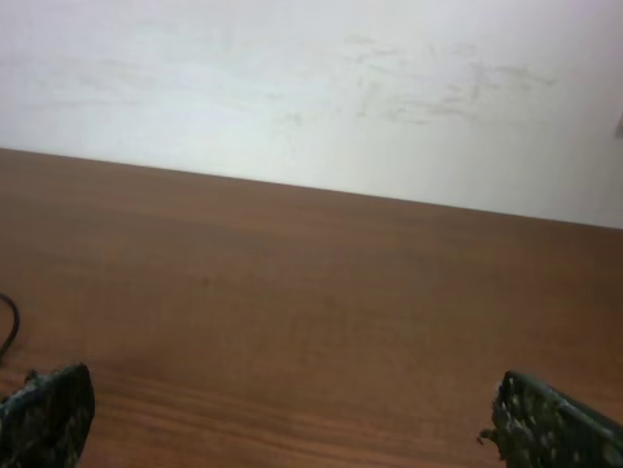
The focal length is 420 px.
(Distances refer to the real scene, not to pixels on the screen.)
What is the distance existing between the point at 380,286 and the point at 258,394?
0.178 metres

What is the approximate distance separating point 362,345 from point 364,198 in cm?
30.4

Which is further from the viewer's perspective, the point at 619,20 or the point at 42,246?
the point at 619,20

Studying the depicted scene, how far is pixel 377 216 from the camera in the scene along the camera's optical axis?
1.865 ft

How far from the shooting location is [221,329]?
0.351 metres

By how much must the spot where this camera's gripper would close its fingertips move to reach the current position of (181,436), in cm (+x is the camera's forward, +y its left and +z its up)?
(16.9, 8.0, -9.4)

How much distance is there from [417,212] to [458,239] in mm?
78

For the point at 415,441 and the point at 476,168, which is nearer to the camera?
the point at 415,441

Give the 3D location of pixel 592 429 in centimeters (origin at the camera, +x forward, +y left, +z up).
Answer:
(6.7, -4.4, -3.1)

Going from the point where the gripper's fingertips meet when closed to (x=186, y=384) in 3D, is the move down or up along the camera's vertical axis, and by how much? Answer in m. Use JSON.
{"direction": "down", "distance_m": 0.073}

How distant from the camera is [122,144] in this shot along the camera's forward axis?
632 mm

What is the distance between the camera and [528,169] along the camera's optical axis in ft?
1.926

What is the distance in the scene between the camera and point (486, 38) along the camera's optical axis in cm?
51.4

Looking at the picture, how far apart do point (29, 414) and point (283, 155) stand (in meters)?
0.562

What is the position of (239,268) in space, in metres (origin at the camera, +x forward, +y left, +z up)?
(0.430, 0.074, -0.035)

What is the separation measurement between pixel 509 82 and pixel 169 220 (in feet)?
1.499

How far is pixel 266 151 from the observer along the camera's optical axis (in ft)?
2.011

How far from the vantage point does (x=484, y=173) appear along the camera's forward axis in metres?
0.597

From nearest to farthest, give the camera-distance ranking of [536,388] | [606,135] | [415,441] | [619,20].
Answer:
[536,388]
[415,441]
[619,20]
[606,135]

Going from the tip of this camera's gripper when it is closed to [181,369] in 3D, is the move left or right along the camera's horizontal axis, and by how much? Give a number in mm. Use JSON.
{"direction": "left", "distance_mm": 94}

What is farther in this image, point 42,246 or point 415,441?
point 42,246

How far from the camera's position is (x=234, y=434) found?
269 millimetres

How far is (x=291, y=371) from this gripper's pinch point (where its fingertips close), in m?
0.236

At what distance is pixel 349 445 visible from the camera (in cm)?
27.1

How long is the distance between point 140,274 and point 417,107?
1.320 ft

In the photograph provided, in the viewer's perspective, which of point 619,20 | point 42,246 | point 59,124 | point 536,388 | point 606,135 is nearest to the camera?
point 536,388

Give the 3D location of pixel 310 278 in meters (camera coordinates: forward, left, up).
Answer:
(0.426, 0.001, -0.045)
